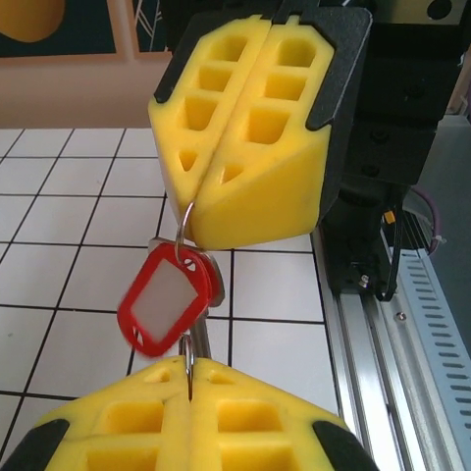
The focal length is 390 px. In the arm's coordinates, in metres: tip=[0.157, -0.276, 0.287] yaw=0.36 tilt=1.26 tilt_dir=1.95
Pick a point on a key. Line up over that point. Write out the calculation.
Key: pixel (165, 309)
Spot straight below the gripper: below the picture
Offset right in the picture ≈ -0.004 m
Offset up in the picture ≈ 0.017 m
Picture right, in the arm's axes = (cos(yaw), sin(yaw)) = (cos(0.36), sin(0.36)) = (0.936, 0.352)
Picture up, in the arm's axes = (-sin(yaw), cos(yaw)) = (-0.352, 0.936)
Move = offset right * picture right + offset up * picture up = -0.004 * (0.936, 0.352) + 0.017 * (-0.352, 0.936) = (-0.010, 0.015) m
New position = tip + move = (0.157, -0.276) + (-0.010, 0.015) = (0.147, -0.261) m
Length of the move = sqrt((-0.010)^2 + 0.015^2) = 0.018 m
Lined up before the move (within 0.02 m)? 0.018 < 0.02, so yes
